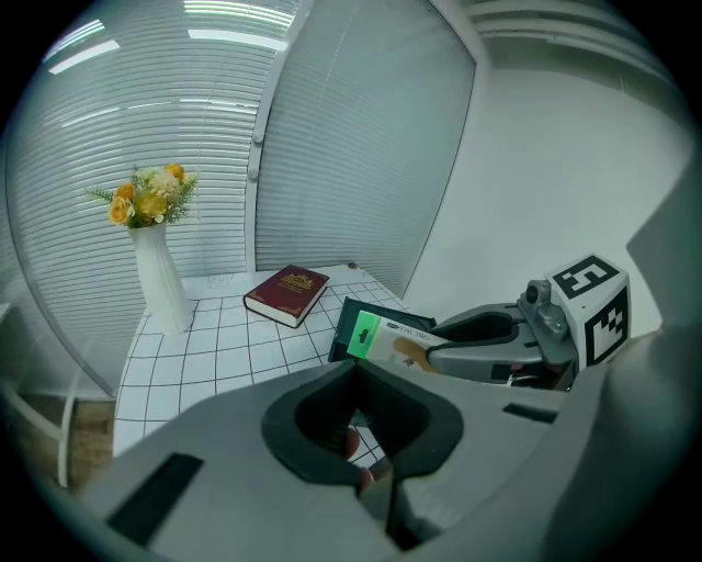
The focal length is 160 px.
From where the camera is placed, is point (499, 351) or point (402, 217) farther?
point (402, 217)

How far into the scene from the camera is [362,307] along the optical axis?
0.399 metres

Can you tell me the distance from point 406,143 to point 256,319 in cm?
93.2

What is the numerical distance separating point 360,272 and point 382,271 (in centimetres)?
32.0

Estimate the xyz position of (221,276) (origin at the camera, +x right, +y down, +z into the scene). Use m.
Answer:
(-0.451, -0.015, 0.479)

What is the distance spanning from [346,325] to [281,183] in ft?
1.617

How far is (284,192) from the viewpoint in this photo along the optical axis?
50.3cm

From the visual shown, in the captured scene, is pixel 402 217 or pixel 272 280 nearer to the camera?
pixel 272 280

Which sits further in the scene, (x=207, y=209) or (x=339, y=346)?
(x=207, y=209)

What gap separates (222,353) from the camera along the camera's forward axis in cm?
26.5

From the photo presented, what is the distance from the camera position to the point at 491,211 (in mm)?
749

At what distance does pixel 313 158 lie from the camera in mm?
488

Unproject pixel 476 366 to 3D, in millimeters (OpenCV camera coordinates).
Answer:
(105, 73, 112)

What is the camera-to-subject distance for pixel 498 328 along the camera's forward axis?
0.143 metres

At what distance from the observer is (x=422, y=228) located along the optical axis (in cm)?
104.0

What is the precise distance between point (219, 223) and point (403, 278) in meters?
1.136

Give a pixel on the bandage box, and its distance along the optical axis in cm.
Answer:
(386, 334), 15.9 cm

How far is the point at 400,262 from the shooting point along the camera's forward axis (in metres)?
1.094

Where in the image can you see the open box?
(352,321)
